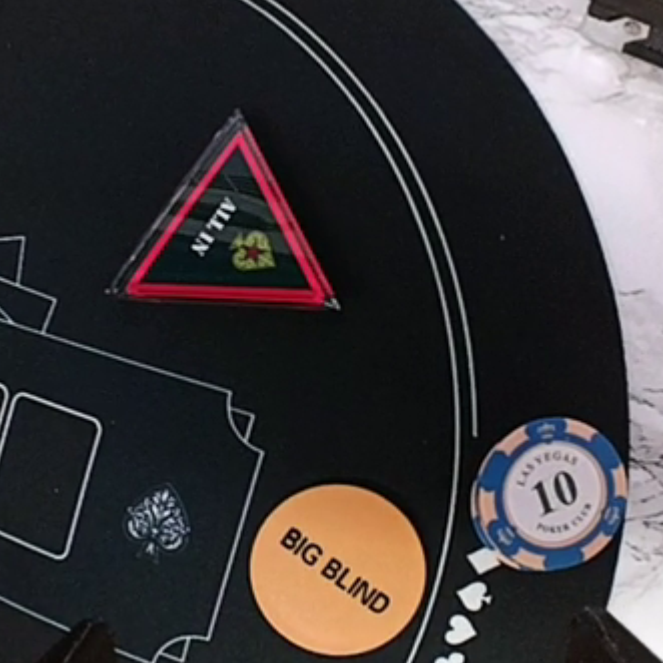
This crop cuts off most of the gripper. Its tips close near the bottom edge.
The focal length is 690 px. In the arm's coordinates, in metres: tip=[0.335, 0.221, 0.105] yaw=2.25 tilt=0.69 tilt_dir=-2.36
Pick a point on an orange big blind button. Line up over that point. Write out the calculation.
Orange big blind button: at (337, 559)
Spot straight below the gripper: (367, 572)
Offset right in the picture ≈ -0.008 m
Offset up in the picture ≈ 0.004 m
Picture right, in the arm's axes = (cos(yaw), sin(yaw)) = (cos(2.25), sin(2.25)) = (-0.628, 0.778)
Picture up, in the arm's axes = (-sin(yaw), cos(yaw)) = (-0.778, -0.628)
Move = offset right × picture right + offset up × picture up = -0.008 × (-0.628, 0.778) + 0.004 × (-0.778, -0.628) = (0.002, -0.009) m
New position = tip + move = (0.335, 0.221) + (0.002, -0.009) = (0.337, 0.212) m
Distance to move = √(0.002² + (-0.009)²) = 0.009 m
Lined up before the move (within 0.02 m)? 0.009 < 0.02, so yes
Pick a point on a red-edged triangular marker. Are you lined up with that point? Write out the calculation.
Red-edged triangular marker: at (225, 243)
Spot straight below the gripper: (367, 572)
Offset right in the picture ≈ -0.040 m
Offset up in the picture ≈ 0.095 m
Picture right, in the arm's axes = (cos(yaw), sin(yaw)) = (cos(2.25), sin(2.25)) = (-0.628, 0.778)
Picture up, in the arm's axes = (-sin(yaw), cos(yaw)) = (-0.778, -0.628)
Move = offset right × picture right + offset up × picture up = -0.040 × (-0.628, 0.778) + 0.095 × (-0.778, -0.628) = (-0.049, -0.091) m
New position = tip + move = (0.335, 0.221) + (-0.049, -0.091) = (0.286, 0.130) m
Distance to move = √((-0.049)² + (-0.091)²) = 0.103 m
Lined up (within 0.02 m)? 0.103 ≥ 0.02, so no
